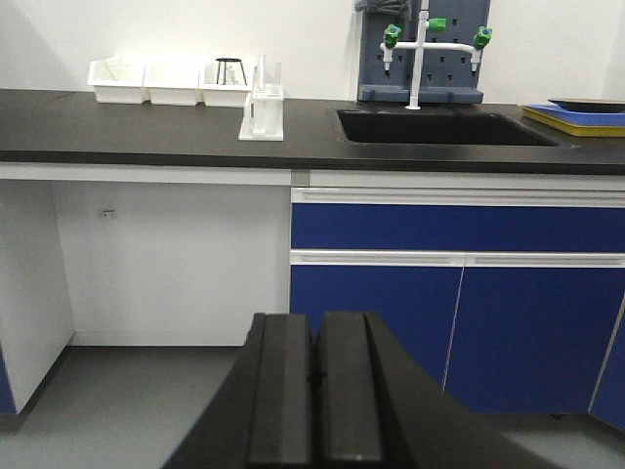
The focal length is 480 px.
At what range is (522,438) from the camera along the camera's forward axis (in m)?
1.280

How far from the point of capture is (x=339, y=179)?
1.004 meters

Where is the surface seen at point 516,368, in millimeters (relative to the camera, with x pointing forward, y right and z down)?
(1206, 505, 372)

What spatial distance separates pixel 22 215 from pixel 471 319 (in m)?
1.127

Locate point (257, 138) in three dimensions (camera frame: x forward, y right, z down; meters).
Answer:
(1.091, -0.123, -0.182)

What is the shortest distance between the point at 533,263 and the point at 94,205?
1164 mm

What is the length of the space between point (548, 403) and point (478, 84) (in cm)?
104.2

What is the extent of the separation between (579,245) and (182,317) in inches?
44.26

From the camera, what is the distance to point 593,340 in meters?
1.193

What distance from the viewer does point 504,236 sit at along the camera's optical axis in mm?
1080

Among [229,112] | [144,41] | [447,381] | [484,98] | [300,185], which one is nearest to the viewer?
[300,185]

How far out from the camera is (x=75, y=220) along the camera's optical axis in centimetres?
139.5

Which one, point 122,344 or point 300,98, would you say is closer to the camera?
point 122,344

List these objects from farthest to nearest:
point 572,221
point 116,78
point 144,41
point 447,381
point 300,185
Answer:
point 144,41
point 116,78
point 447,381
point 572,221
point 300,185

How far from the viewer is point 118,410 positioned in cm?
132.1

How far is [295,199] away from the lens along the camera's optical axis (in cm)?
102.3

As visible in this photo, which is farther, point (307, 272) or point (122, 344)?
point (122, 344)

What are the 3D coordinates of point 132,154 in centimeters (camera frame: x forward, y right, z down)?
(96.0, -35.5, -12.6)

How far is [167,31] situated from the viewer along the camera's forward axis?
1.590 metres

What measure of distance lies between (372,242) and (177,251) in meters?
0.652

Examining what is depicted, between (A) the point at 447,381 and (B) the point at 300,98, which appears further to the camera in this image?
(B) the point at 300,98

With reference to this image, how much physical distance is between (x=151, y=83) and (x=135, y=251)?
19.64 inches

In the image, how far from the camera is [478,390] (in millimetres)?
1223
